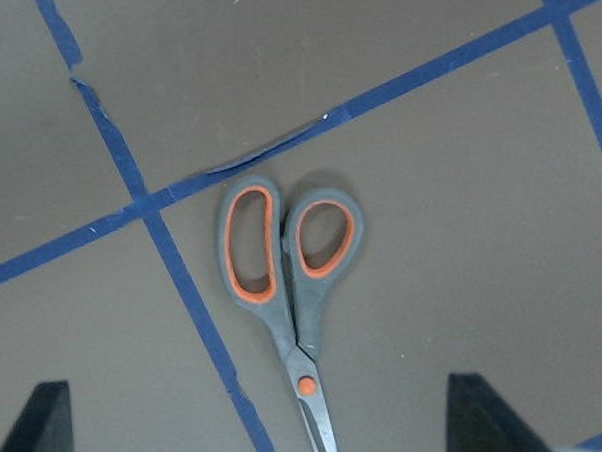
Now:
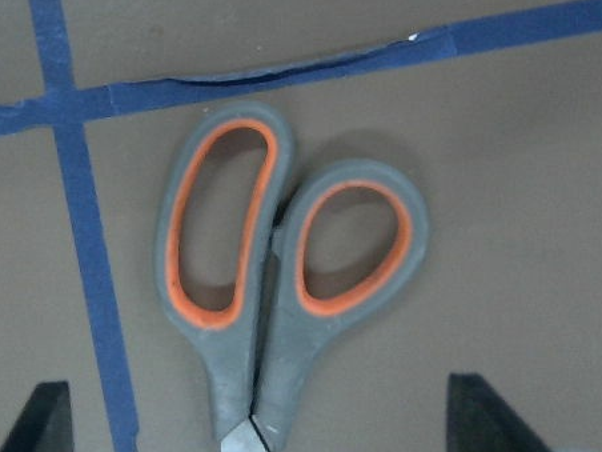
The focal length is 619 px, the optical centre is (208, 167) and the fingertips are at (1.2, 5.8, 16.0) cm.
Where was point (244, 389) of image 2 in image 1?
[289, 329]
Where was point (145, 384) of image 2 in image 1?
[233, 345]
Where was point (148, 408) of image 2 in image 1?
[239, 358]
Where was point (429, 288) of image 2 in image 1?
[372, 246]
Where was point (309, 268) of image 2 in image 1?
[306, 254]
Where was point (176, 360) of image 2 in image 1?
[247, 326]
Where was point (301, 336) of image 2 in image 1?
[312, 291]
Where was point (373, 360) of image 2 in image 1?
[354, 293]
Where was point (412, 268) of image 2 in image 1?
[359, 238]
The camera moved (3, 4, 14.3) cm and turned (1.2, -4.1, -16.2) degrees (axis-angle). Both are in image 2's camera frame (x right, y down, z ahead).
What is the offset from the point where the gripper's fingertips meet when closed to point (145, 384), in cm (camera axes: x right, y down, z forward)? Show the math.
Match in image 1: (233, 345)
Lens distortion: small
With the camera's turn undone = (233, 345) rotated by (-1.2, 4.1, 16.2) degrees = (224, 366)
Disparity in x = 224 - 145 = 79 px
Pixels from centre = 224 - 208 = 16 px
Depth = (focal length * move right - pixels from centre * move ahead) / disparity = (619 * 3 - 16 * 14.3) / 79 = (1857 - 228.8) / 79 = 1628.2 / 79 = 20.6 cm
Right of the camera = (x - centre x) * depth / focal length = (145 - 208) * 20.6 / 619 = -2.1 cm
Down from the camera = (y - centre y) * depth / focal length = (384 - 167) * 20.6 / 619 = 7.2 cm
Offset = (right, down, depth) - fingertips = (-2.1, 7.2, 20.6) - (1.2, 5.8, 16.0) = (-3.3, 1.4, 4.6) cm
If I closed now, would that point be between the fingertips? no
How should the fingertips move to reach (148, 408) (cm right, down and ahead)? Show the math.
Match in image 1: (239, 358)
Lens distortion: small
With the camera's turn undone = (239, 358) rotated by (-1.2, 4.1, 16.2) degrees = (226, 380)
Disparity in x = 226 - 148 = 78 px
Pixels from centre = 226 - 208 = 18 px
Depth = (focal length * move right - pixels from centre * move ahead) / disparity = (619 * 3 - 18 * 14.3) / 78 = (1857 - 257.4) / 78 = 1599.6 / 78 = 20.5 cm
Right of the camera = (x - centre x) * depth / focal length = (148 - 208) * 20.5 / 619 = -2.0 cm
Down from the camera = (y - centre y) * depth / focal length = (408 - 167) * 20.5 / 619 = 8.0 cm
Offset = (right, down, depth) - fingertips = (-2.0, 8.0, 20.5) - (1.2, 5.8, 16.0) = (-3.2, 2.2, 4.5) cm
If I closed now, would that point be between the fingertips? no
